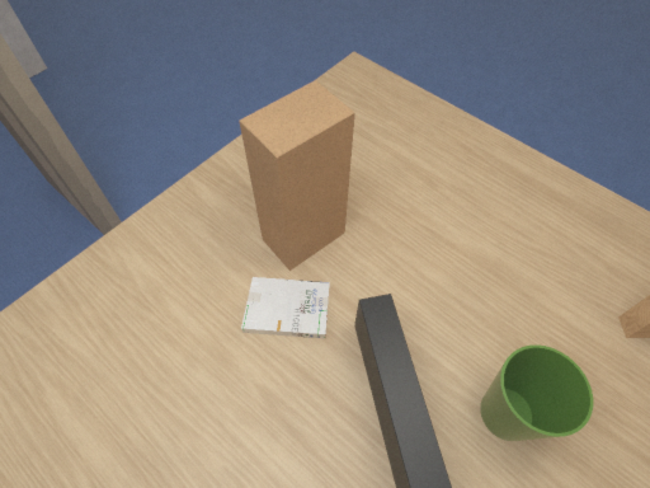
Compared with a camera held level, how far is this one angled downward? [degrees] 58
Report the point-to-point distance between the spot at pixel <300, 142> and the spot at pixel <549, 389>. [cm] 38.2
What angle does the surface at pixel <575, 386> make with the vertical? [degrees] 7
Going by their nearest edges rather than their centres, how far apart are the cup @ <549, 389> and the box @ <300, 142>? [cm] 27.2
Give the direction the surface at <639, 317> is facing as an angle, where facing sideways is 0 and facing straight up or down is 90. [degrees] 0
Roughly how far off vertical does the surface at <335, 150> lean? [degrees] 0
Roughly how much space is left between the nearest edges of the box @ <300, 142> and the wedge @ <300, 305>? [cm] 1.3
